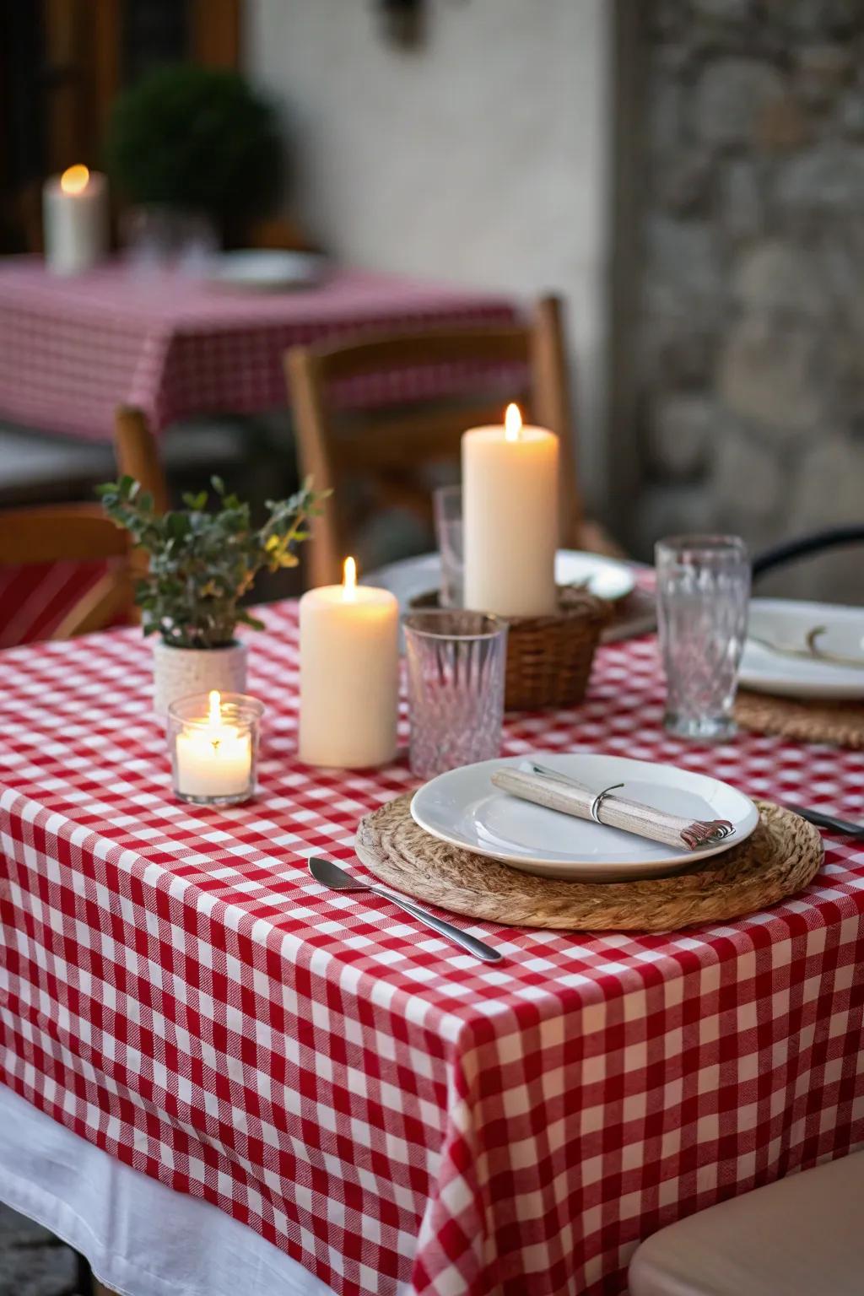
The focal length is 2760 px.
Prompt: I'm curious how long the white plate at x=576, y=838 is. Tell me briefly.
Response: 0.3 m, roughly.

Prompt: Measure longest side of the round woven placemat at x=593, y=901. Tell me briefly.
Response: Roughly 0.3 m at its longest.

Prompt: How far does the camera sit from the white plate in background at x=564, y=573? Tell me briefly.
Response: Maybe 2.8 m.

Prompt: Next: overall length of the white plate in background at x=564, y=573. Tell me briefly.
Response: Maybe 0.3 m.

Prompt: Can you estimate how long the white pillar candle at x=510, y=517 is? Tell me briefly.
Response: It's about 0.2 m long.

